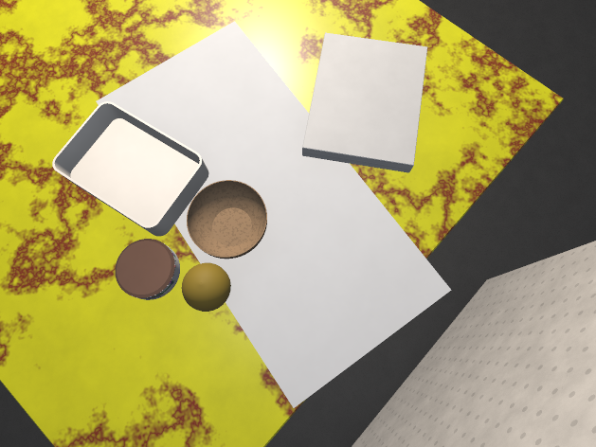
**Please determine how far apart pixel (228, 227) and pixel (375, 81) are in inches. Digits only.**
12.9

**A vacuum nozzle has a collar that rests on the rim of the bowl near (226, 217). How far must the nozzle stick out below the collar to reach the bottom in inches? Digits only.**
1.9

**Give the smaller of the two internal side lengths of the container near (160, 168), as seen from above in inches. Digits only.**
5.0

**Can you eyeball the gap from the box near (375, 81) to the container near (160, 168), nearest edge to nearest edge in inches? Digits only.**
5.9

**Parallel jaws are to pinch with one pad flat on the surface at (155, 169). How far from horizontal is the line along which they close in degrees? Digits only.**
90

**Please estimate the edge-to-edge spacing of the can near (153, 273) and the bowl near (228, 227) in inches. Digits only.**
1.4

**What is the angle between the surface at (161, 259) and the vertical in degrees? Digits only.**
90

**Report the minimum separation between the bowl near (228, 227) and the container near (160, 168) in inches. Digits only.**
0.9

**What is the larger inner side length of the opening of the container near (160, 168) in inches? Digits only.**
7.4

